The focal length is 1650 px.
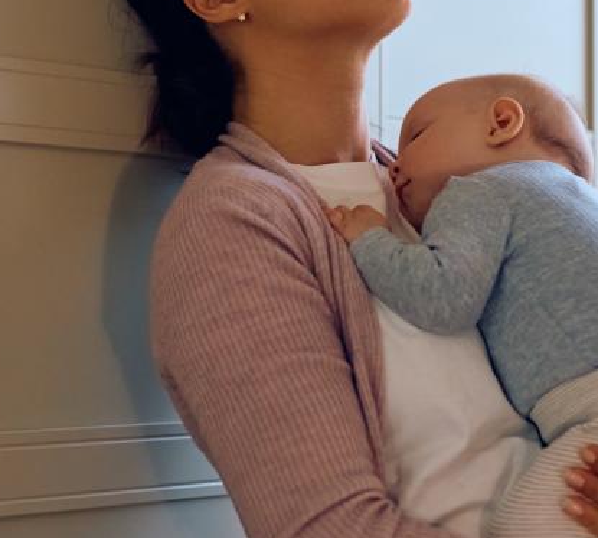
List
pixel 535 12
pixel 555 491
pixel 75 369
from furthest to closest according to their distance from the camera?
1. pixel 535 12
2. pixel 75 369
3. pixel 555 491

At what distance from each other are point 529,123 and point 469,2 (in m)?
0.54

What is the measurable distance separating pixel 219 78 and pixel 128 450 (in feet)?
1.24

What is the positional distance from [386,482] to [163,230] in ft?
0.97

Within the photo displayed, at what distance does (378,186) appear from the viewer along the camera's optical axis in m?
1.62

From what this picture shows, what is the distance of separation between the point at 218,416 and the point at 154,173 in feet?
1.35

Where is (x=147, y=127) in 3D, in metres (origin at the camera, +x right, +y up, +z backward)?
(-0.15, 0.14, -1.66)

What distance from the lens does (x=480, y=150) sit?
5.03 feet

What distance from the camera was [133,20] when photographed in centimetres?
167

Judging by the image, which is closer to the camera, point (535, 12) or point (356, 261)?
point (356, 261)

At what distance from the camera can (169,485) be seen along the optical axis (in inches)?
66.0

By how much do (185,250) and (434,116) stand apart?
31 cm

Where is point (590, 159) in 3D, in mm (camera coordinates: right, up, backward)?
(284, 106, -1588)

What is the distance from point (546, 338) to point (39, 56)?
55cm

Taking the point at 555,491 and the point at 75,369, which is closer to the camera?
the point at 555,491

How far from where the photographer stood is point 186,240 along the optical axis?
1.41m

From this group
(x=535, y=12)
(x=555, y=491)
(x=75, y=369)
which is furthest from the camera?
(x=535, y=12)

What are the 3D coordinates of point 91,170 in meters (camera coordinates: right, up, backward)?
(-0.20, 0.10, -1.62)

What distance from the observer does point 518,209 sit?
143 centimetres

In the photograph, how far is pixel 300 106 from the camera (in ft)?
5.41

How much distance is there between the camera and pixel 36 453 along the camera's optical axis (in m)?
1.56

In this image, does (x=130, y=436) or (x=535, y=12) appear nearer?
(x=130, y=436)

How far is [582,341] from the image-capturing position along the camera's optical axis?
4.58 feet
